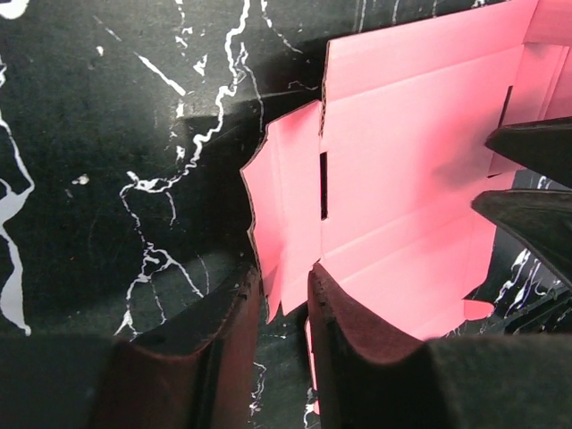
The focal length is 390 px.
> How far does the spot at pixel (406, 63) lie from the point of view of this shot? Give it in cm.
Approximately 16.1 centimetres
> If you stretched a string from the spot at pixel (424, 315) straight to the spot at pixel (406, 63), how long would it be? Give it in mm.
Approximately 181 millimetres
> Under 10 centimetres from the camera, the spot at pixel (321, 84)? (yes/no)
No
